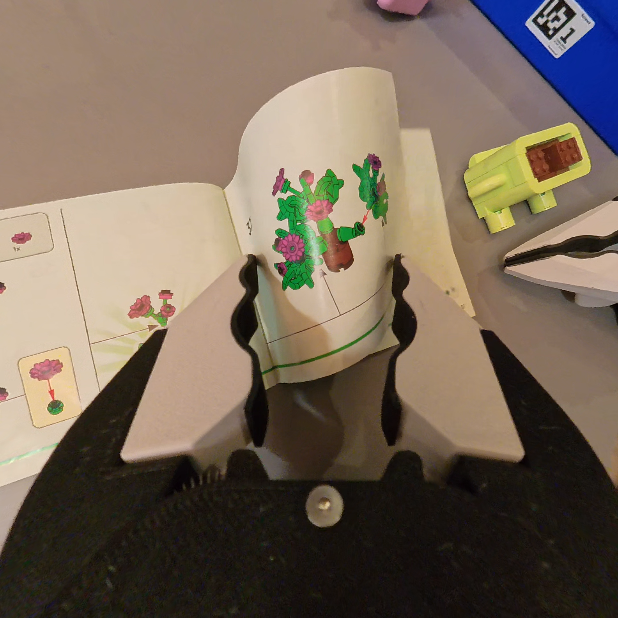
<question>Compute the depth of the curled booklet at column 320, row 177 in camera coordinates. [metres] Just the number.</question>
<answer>0.114</answer>
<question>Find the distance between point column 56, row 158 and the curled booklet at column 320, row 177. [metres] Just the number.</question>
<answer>0.127</answer>
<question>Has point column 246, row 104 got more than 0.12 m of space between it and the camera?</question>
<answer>yes</answer>
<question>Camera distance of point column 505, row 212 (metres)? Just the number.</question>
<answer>0.195</answer>
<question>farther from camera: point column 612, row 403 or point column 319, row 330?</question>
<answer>point column 612, row 403</answer>
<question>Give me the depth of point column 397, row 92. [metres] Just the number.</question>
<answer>0.209</answer>
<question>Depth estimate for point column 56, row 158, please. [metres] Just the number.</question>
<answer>0.149</answer>
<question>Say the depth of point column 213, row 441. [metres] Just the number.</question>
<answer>0.067</answer>
